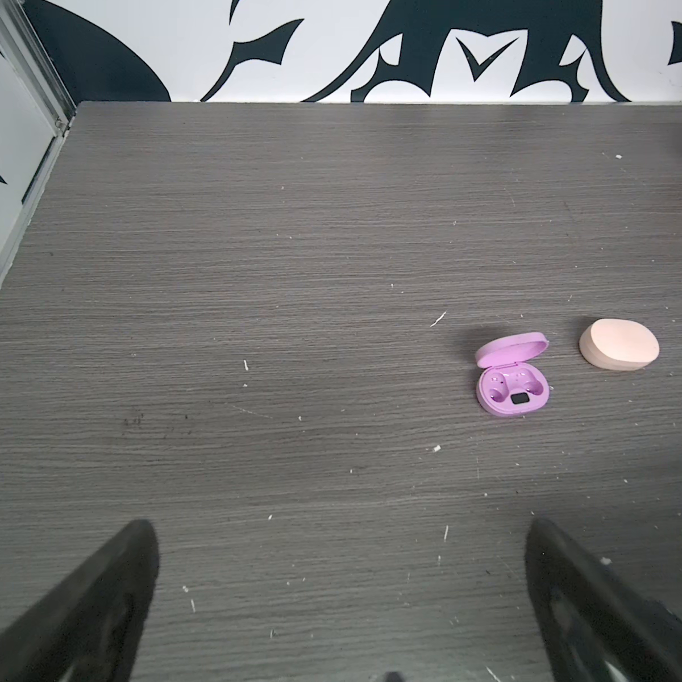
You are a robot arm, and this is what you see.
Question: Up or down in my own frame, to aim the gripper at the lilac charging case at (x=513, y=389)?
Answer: Down

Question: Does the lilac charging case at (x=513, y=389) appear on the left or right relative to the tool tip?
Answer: Right

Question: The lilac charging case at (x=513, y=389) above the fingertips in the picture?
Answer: Yes

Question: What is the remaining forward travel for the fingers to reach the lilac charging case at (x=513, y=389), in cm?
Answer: Approx. 20.4 cm

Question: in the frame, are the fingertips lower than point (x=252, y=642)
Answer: No

